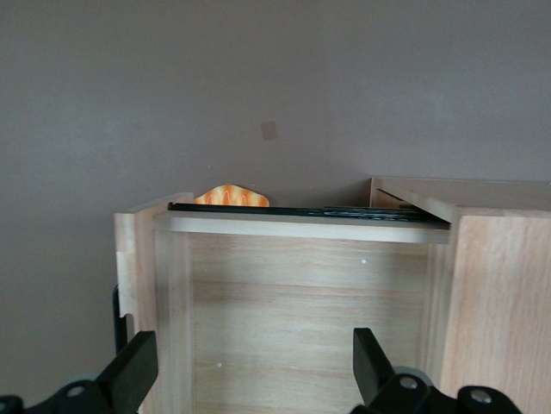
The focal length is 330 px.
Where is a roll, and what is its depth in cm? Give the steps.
Location: (230, 197)
Edges: (203, 194), (265, 196)
Span in the image = √((265 − 203)² + (196 − 194)²) = 62 px
Physical span ≈ 10.2 cm
Depth = focal length × physical span / span in the image = 330 × 10.2 / 62 = 54.3 cm
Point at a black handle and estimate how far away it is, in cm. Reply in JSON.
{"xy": [120, 326], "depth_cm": 33.7}
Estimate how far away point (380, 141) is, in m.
0.546
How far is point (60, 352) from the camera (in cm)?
65.9
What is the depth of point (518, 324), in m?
0.243
